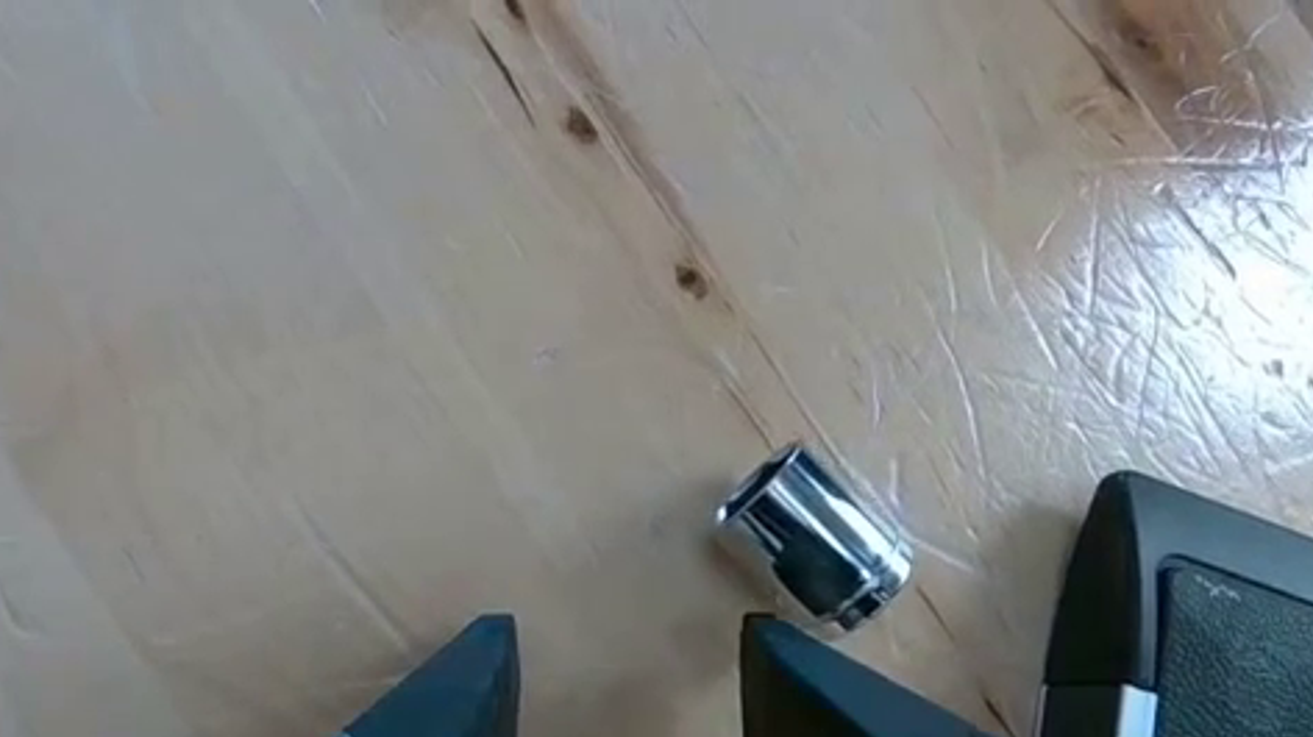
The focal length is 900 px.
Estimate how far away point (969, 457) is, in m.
0.132
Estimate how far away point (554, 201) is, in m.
0.125
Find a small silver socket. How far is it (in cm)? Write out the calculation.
Location: (816, 535)
Endpoints: (755, 472), (886, 604)
Size in pixels = sqrt((886 - 755)^2 + (604 - 472)^2) = 186 px
Physical size: about 2.4 cm
Distance = focal length * physical size / size in pixels = 900 * 2.4 / 186 = 11.6 cm
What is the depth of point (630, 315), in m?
0.124
